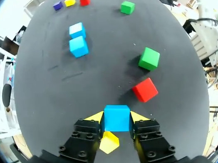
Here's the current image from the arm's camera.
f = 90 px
From the camera, how far is the red cube seen at (145, 90)?
Options: 129 mm | 73 mm
Answer: 129 mm
How much distance separates the camera from the green cube seen at (149, 58)?
Options: 137 mm | 97 mm
Answer: 137 mm
Which has the larger distance to the camera, the blue cube seen at (117, 119) or the yellow cube seen at (109, 142)?
Options: the blue cube | the yellow cube
Answer: the yellow cube
Straight-line distance, the green cube seen at (149, 58) to the yellow cube seen at (109, 142)?
Options: 81 mm | 42 mm | 158 mm | 22 mm
Answer: 158 mm
how far is the red cube seen at (145, 90) from the blue cube seen at (117, 119) in real life
Options: 39 mm | 66 mm | 14 mm | 23 mm
Answer: 66 mm
What depth would a depth sensor at the camera report for point (143, 129)?
Options: 124 mm | 63 mm
Answer: 63 mm
Estimate depth: point (117, 24).
Options: 61 mm | 107 mm | 186 mm | 35 mm
Answer: 186 mm
